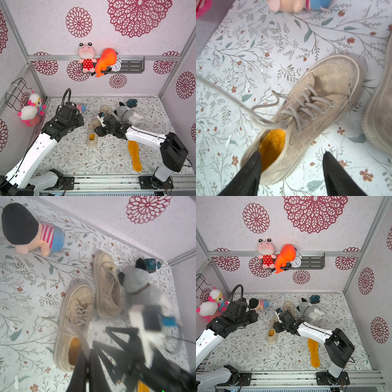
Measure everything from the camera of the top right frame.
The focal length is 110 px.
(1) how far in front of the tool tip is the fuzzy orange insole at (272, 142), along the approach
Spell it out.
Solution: seven centimetres
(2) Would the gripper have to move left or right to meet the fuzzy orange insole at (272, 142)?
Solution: left
